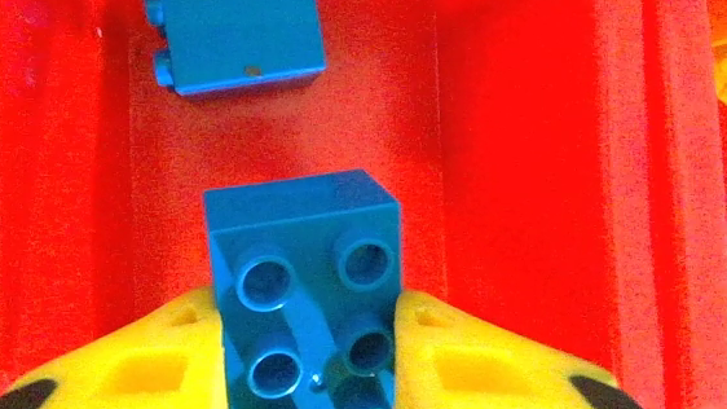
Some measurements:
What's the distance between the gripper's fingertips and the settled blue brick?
2.9 inches

